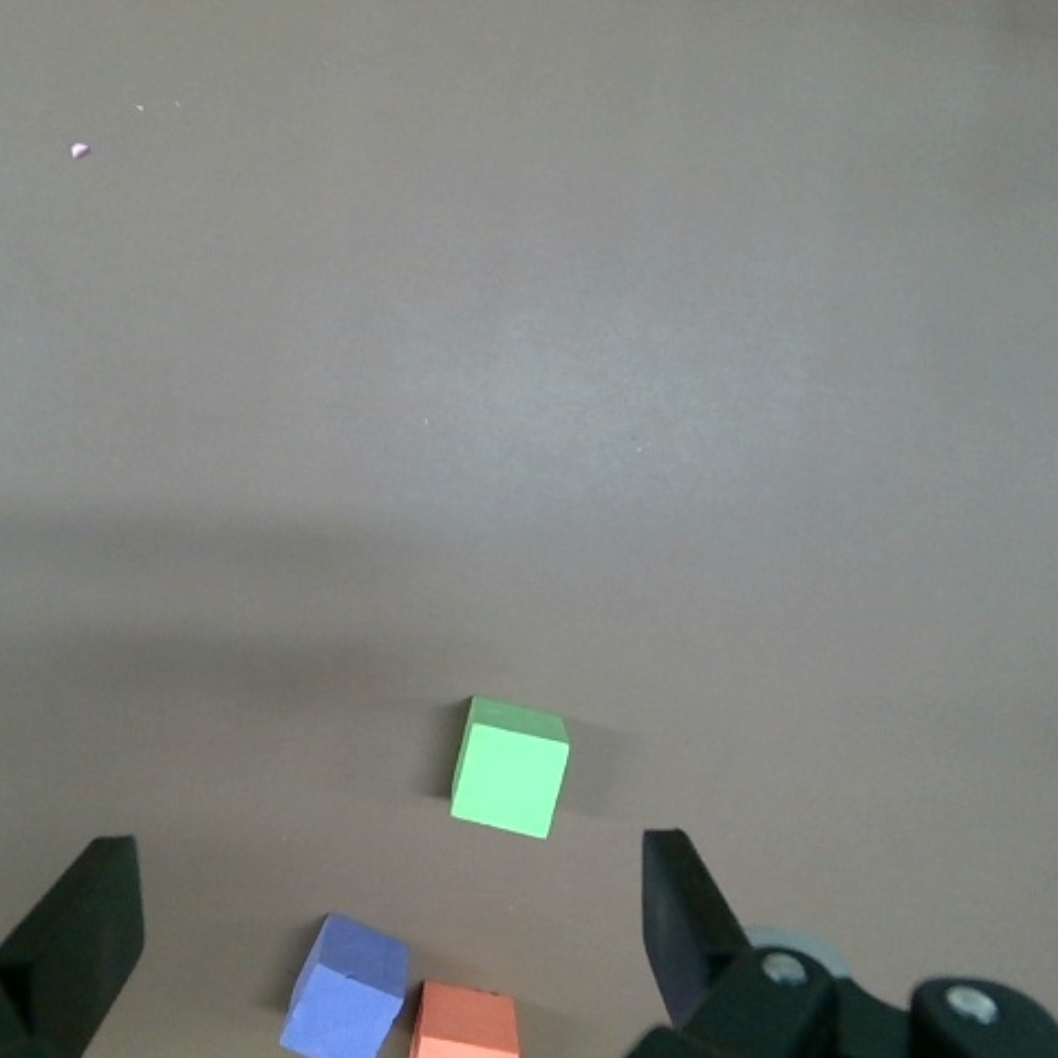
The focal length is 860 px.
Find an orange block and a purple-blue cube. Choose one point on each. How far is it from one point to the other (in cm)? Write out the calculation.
Orange block: at (461, 1023), depth ≈ 54.2 cm
Purple-blue cube: at (349, 992), depth ≈ 51.4 cm
Gap in the image plane ≈ 7.7 cm
Depth gap = 54.2 − 51.4 = 2.8 cm
Straight-line distance = √(gap in the image plane² + depth gap²) = √(7.7² + 2.8²) = 8.2 cm
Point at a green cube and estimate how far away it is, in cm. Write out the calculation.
Location: (512, 765)
Opposite edges: (458, 754), (563, 780)
Apparent size = √((563 − 458)² + (780 − 754)²) = 108 px
Physical size ≈ 6.4 cm
Distance from the camera = focal length × physical size / apparent size = 860 × 6.4 / 108 = 51.0 cm
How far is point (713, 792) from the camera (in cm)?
56.9
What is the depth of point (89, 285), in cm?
52.8
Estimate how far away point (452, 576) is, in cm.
55.1
